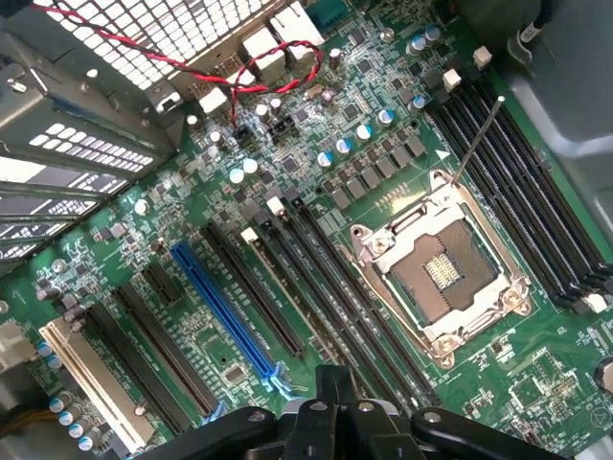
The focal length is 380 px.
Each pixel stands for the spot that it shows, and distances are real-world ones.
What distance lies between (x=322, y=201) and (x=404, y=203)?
4.8 cm

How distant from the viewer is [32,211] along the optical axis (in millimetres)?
169

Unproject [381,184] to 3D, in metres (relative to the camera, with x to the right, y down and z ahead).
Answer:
(0.044, -0.029, 0.217)

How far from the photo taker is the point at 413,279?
0.218m

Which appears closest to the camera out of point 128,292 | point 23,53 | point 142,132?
point 23,53

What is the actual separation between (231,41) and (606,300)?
0.259 meters

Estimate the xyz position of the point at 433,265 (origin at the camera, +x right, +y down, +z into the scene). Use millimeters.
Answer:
(75, 18, 220)

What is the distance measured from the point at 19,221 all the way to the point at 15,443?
0.393ft

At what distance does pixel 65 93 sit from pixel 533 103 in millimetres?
228

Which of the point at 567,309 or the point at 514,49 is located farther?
the point at 567,309

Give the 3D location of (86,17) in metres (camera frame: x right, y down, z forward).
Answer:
(-0.069, -0.068, 0.117)

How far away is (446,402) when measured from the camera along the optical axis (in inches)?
8.85

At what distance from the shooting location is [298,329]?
22.1cm

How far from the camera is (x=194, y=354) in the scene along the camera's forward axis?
22.1cm

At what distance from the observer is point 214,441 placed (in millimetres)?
81

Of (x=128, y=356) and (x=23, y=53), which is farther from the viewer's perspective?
(x=128, y=356)

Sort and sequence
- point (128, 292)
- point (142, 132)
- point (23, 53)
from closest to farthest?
1. point (23, 53)
2. point (142, 132)
3. point (128, 292)

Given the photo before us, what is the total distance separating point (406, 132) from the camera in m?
0.217

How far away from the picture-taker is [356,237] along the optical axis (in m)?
0.217

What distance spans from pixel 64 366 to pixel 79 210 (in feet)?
0.299

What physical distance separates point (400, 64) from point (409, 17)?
0.089ft

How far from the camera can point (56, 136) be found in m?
0.126

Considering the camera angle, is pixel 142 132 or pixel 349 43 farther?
pixel 349 43
